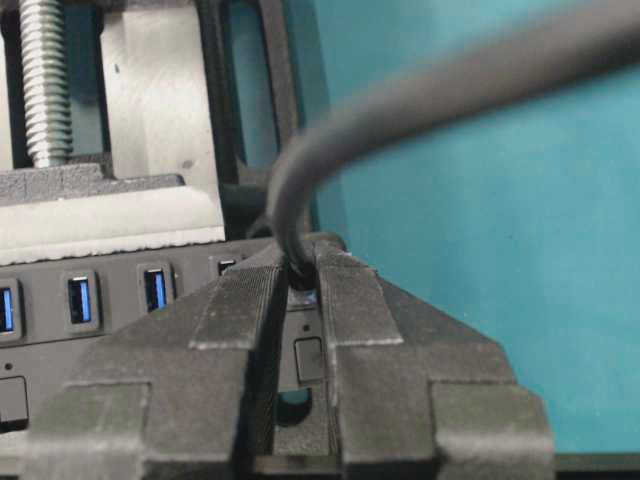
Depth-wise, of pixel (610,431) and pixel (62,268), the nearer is pixel (62,268).
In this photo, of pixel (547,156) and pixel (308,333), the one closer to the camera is pixel (308,333).
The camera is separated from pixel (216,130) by 22.5 cm.
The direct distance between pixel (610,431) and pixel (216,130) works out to 18.8 cm.
